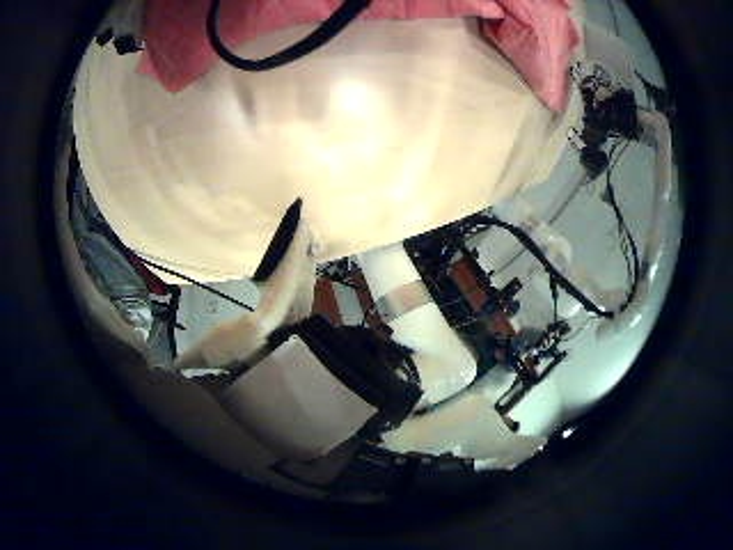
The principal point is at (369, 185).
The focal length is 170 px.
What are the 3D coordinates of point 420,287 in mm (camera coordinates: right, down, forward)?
(84, 167, 252)

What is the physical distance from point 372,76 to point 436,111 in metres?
0.076

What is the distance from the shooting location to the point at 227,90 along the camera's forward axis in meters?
0.084

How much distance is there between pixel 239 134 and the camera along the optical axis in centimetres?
10.6

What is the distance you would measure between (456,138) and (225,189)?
0.249 metres

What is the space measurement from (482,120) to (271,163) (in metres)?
0.240

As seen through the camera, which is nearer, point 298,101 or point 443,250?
point 298,101

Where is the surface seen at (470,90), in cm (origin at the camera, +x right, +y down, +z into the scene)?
(10.8, -10.2, 15.4)

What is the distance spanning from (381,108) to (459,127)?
4.09 inches

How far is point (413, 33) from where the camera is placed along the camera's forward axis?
0.103 m

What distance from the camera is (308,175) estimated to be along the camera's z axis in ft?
0.497

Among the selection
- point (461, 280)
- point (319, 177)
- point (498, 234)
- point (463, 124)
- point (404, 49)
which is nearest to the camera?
point (404, 49)

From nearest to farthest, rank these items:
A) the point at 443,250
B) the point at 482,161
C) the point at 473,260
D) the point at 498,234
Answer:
the point at 482,161
the point at 473,260
the point at 443,250
the point at 498,234

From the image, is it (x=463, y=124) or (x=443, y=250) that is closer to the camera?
(x=463, y=124)

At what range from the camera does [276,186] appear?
14.5 centimetres

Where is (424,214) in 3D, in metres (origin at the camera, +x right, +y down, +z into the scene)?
(0.090, 0.046, 0.271)

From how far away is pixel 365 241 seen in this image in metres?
0.257

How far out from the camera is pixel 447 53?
0.121 metres

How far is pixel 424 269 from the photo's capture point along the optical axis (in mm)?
744

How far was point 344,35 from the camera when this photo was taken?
92 millimetres

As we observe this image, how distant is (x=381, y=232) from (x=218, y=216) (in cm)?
21.1

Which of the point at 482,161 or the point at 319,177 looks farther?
the point at 482,161

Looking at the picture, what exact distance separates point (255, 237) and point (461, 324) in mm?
405
